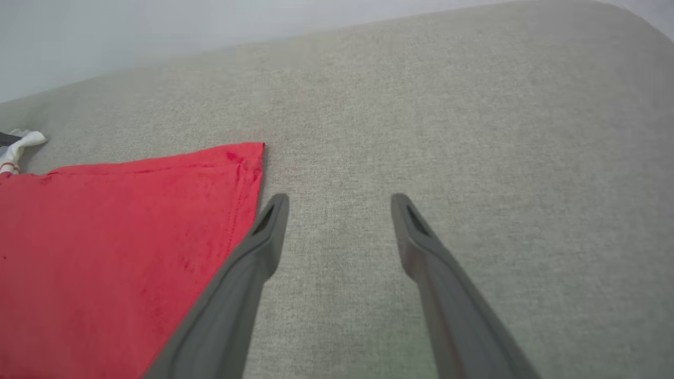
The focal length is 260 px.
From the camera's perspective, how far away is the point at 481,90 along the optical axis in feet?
0.65

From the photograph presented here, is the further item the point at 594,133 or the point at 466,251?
the point at 594,133

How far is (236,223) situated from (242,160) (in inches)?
1.98

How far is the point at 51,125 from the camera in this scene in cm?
29.6

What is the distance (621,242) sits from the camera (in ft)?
0.43

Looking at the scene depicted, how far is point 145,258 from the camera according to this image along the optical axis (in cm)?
17.0

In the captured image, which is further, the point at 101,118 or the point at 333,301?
the point at 101,118

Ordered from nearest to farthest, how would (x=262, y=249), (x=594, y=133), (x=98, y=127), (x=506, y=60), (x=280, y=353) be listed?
(x=262, y=249), (x=280, y=353), (x=594, y=133), (x=506, y=60), (x=98, y=127)

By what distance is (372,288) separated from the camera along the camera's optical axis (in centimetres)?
14.0

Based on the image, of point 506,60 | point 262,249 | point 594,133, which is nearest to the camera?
point 262,249

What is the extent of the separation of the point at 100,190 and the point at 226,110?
124 mm

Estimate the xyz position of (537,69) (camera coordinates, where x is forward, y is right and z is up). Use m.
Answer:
(0.200, 0.162, 0.095)

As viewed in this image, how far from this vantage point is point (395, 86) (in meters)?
0.21

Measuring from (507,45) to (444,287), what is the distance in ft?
0.82

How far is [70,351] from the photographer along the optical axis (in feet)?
0.49

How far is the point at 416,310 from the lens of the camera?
0.432 feet

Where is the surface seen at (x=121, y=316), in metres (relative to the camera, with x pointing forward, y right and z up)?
(0.154, -0.134, -0.080)

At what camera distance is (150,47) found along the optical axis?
1.271ft

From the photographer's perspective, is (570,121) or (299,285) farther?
(570,121)

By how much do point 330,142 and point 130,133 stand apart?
0.21 meters

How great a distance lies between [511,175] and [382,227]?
0.09m

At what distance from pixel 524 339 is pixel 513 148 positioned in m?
0.11

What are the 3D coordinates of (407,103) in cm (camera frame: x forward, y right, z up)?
(20.0, 5.6, 6.6)
